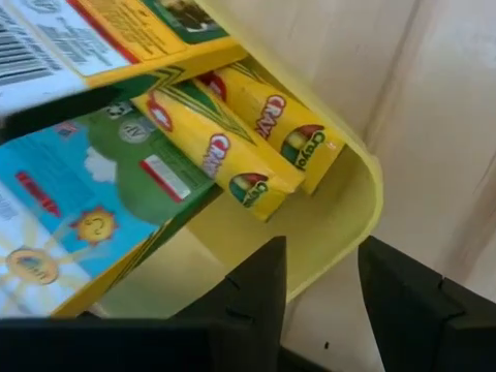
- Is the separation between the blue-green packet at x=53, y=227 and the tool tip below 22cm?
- yes
